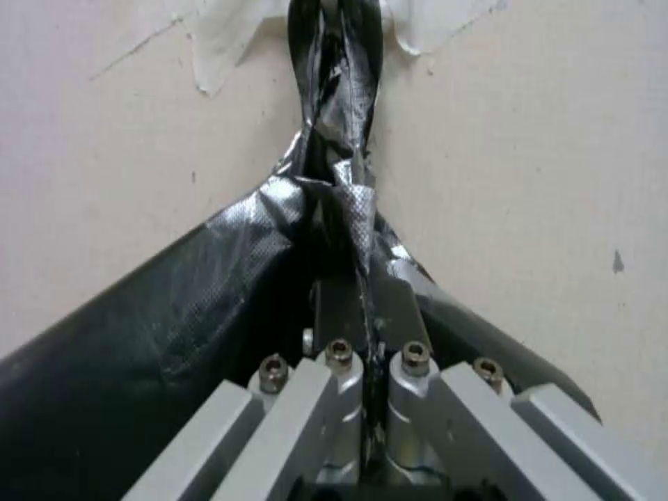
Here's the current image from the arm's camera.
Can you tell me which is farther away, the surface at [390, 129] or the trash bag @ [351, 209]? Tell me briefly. It would be the surface at [390, 129].
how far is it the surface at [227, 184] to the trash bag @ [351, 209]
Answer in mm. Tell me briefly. ~77 mm
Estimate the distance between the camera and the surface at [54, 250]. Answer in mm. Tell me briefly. Looks like 182 mm.
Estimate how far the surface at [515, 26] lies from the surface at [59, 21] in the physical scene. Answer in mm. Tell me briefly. I'd say 221 mm.
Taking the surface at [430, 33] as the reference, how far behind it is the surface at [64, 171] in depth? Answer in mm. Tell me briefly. By about 27 mm.
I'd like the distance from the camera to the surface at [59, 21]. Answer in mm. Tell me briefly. I'd say 170 mm.
